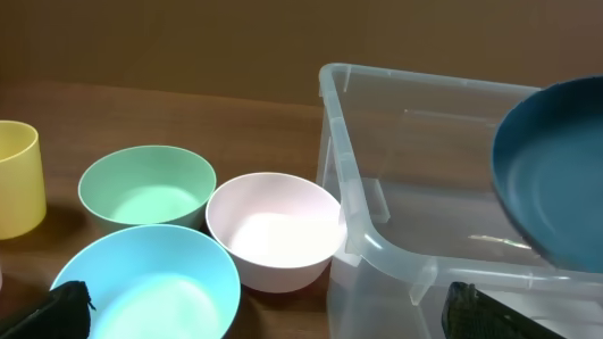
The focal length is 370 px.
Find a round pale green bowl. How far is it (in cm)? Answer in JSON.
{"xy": [148, 185], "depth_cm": 39.9}
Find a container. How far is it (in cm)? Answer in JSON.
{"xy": [410, 122], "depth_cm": 39.3}
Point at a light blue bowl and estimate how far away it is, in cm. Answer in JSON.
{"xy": [158, 272], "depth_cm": 29.5}
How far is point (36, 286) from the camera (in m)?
0.283
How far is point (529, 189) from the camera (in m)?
0.276
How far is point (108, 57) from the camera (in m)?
0.584
